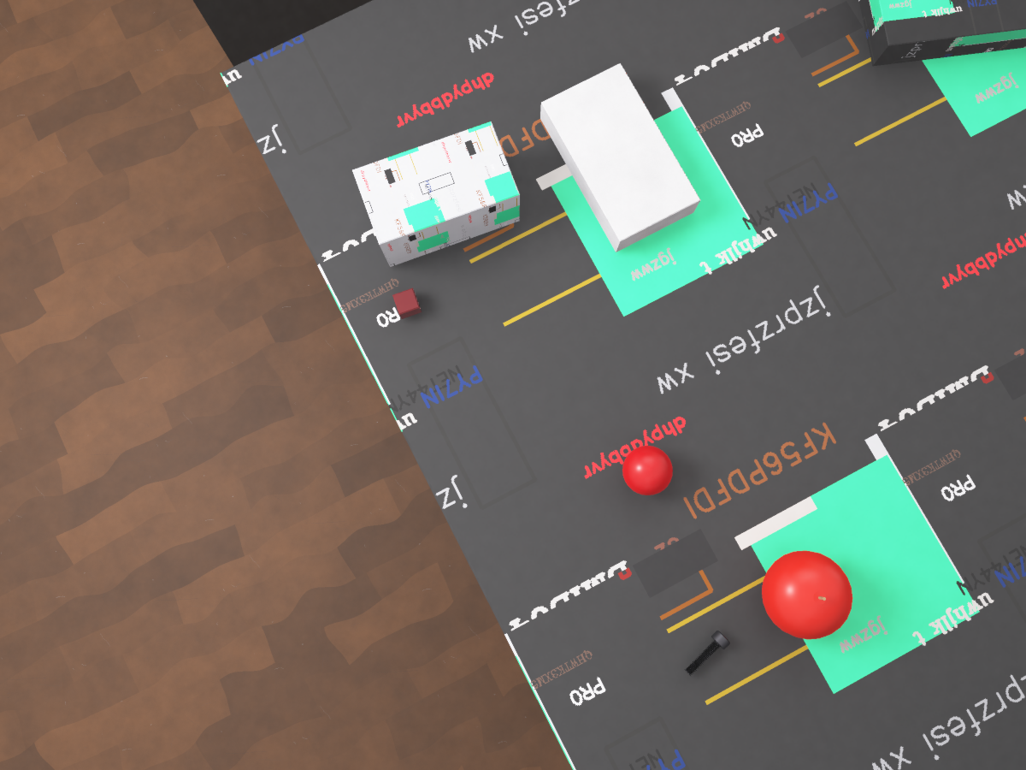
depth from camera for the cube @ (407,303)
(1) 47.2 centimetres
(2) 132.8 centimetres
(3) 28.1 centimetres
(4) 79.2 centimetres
(4) 79.2 centimetres
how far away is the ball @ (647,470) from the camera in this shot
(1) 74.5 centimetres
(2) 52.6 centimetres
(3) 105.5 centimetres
(1) 74.5 centimetres
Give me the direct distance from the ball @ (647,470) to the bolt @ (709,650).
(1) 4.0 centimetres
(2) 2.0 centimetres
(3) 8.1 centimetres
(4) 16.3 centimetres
(4) 16.3 centimetres
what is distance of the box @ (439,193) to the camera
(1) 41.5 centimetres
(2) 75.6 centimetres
(2) 75.6 centimetres
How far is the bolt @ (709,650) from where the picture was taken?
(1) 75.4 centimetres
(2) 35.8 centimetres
(1) 75.4 centimetres
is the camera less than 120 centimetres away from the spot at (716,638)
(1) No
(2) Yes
(2) Yes
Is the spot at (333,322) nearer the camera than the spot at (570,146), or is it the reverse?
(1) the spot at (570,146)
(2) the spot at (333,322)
(1) the spot at (570,146)
